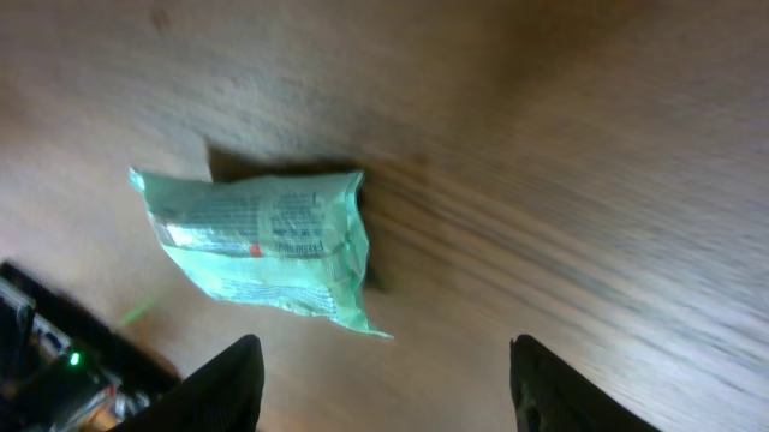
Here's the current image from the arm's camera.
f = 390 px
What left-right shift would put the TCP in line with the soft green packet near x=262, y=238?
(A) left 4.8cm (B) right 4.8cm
(A)
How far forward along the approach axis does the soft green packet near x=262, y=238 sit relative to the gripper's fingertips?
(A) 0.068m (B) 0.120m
(A)
